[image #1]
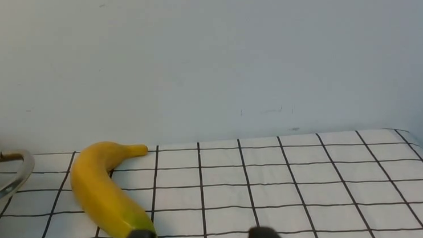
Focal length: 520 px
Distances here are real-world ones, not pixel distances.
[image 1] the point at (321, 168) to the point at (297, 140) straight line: 7.1 centimeters
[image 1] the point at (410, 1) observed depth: 57.8 centimeters
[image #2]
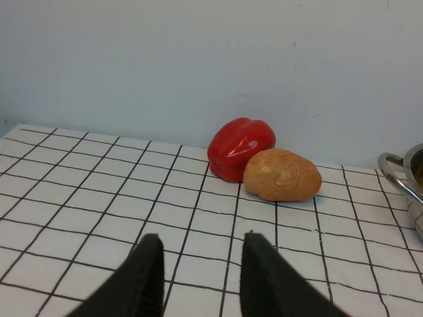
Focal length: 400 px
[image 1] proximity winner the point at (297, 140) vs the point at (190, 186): the point at (190, 186)
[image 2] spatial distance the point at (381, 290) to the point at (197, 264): 17.2 centimeters
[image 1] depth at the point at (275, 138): 63.0 centimeters
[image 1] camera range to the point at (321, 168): 56.3 centimeters
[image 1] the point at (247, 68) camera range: 58.9 centimeters
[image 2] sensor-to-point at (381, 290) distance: 37.6 centimeters
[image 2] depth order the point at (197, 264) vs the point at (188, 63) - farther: the point at (188, 63)
